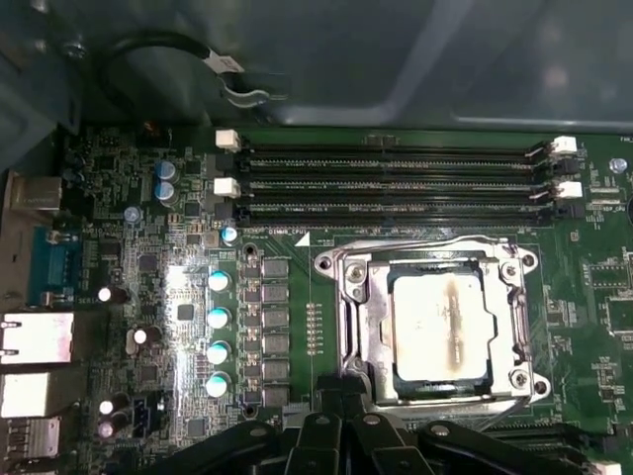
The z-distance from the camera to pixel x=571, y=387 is 176mm.
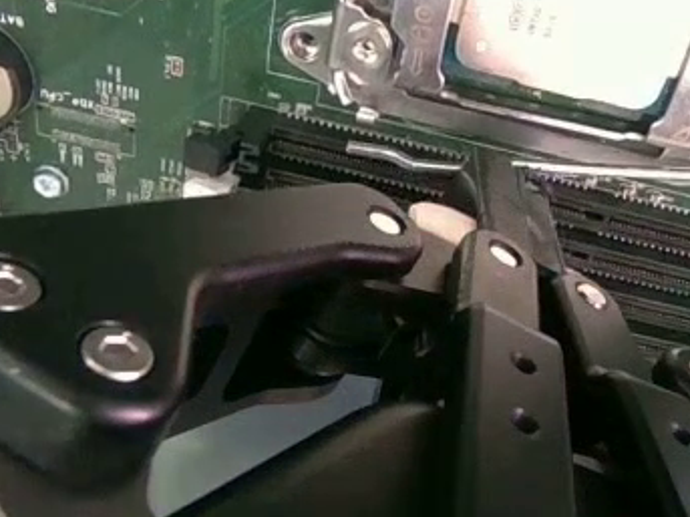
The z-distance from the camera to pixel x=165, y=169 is 182mm.
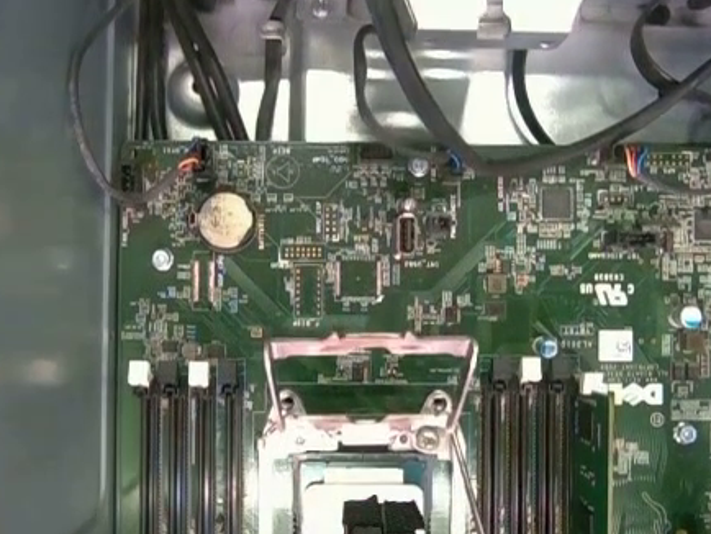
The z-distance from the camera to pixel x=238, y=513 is 238mm.
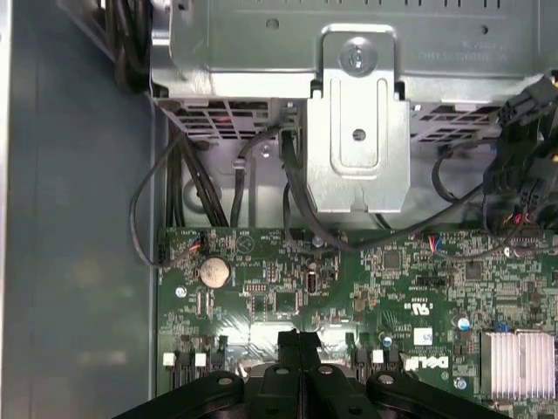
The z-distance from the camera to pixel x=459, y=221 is 259mm.
